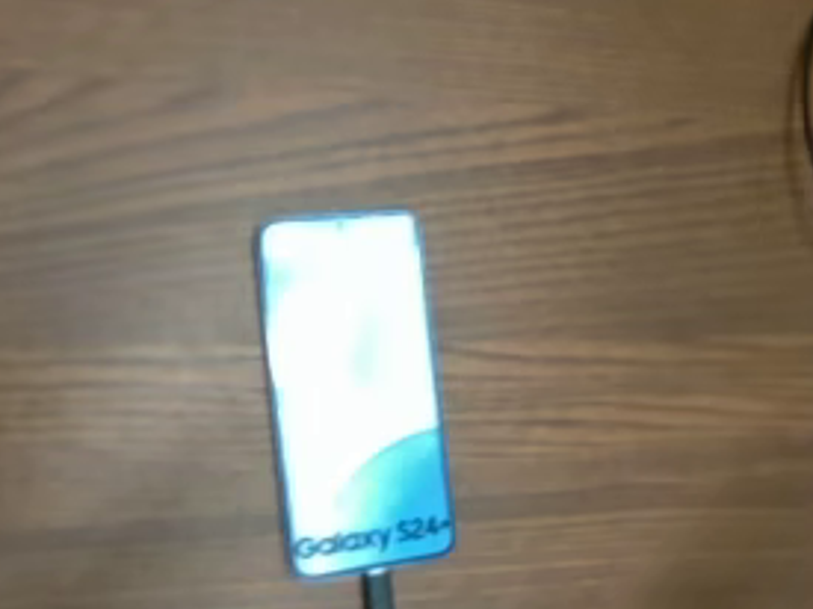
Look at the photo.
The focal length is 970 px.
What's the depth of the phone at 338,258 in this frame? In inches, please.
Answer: 17.3
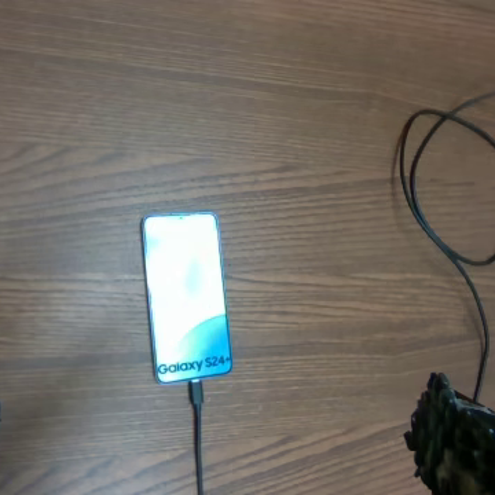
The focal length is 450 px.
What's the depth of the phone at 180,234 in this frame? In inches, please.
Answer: 17.1
